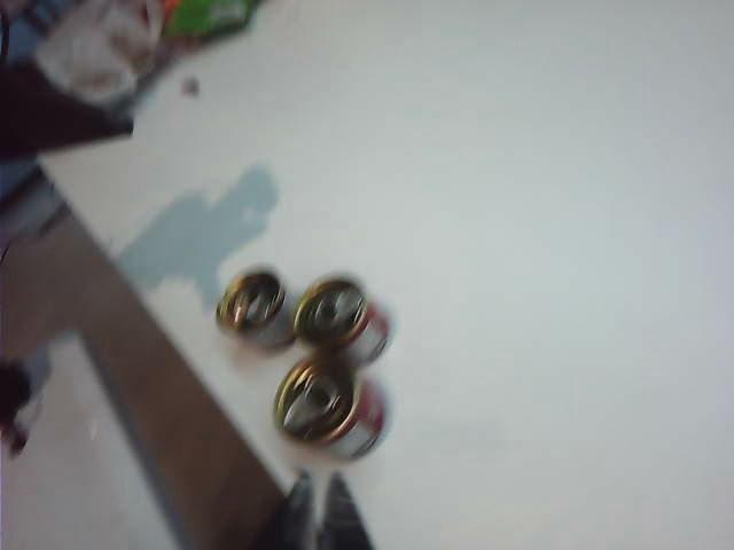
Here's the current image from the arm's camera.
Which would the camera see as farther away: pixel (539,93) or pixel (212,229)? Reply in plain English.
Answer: Pixel (212,229) is further away.
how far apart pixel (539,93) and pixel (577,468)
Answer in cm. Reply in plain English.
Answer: It comes to 30.0 centimeters.
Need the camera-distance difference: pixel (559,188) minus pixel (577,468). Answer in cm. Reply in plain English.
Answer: Roughly 10.7 centimeters farther from the camera.
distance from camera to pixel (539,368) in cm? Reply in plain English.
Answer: 28.7 centimeters from the camera.
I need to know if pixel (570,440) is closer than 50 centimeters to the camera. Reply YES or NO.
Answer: YES
